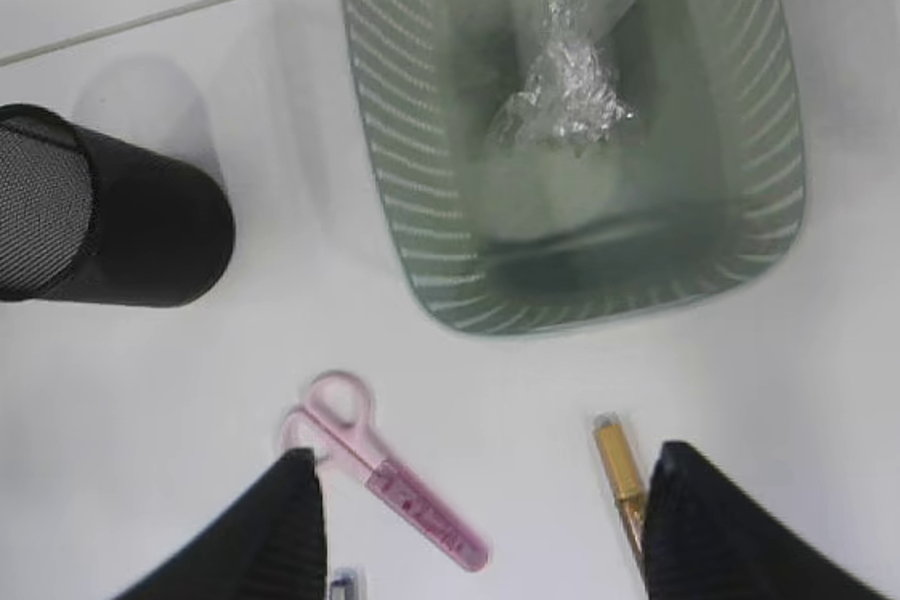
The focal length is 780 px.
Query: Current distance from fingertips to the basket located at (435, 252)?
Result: Roughly 21.8 cm.
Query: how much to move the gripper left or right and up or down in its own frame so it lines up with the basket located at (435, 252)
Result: 1.5 cm to the left; 4.6 cm down.
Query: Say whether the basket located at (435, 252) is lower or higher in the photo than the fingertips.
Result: Higher.
